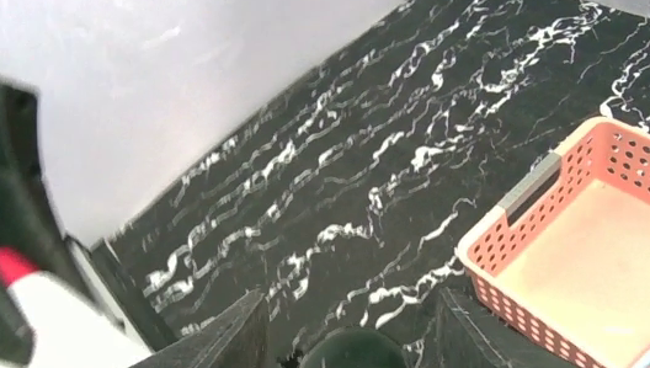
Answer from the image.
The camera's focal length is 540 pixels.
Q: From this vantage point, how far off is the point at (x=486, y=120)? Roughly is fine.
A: around 66 centimetres
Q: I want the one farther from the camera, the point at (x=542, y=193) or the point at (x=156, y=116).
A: the point at (x=156, y=116)
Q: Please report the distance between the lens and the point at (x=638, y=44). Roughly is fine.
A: around 66 centimetres
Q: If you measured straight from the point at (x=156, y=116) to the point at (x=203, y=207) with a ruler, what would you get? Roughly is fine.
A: around 16 centimetres
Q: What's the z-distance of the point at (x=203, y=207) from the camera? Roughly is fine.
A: around 71 centimetres
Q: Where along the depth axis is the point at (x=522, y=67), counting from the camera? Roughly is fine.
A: around 70 centimetres
